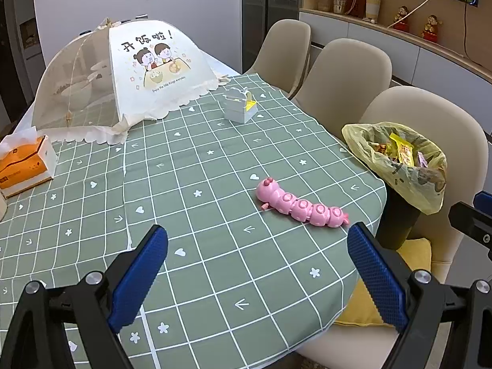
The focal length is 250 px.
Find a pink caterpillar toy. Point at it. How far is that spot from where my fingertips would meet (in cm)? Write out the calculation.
Where the fingertips would meet: at (255, 227), depth ≈ 13.1 cm
Pink caterpillar toy: at (270, 194), depth ≈ 35.4 cm
Ahead = object depth − fingertip depth = 35.4 − 13.1 = 22.3 cm
Right of the fingertips ≈ 2.1 cm
Down from the fingertips ≈ 0.9 cm
Straight-line distance = √(ahead² + right² + down²) = √(22.3² + 2.1² + 0.9²) = 22.4 cm
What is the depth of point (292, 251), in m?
0.309
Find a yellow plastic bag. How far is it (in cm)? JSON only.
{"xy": [421, 186], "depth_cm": 38.4}
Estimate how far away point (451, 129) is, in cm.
46.6
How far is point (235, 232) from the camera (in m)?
0.329
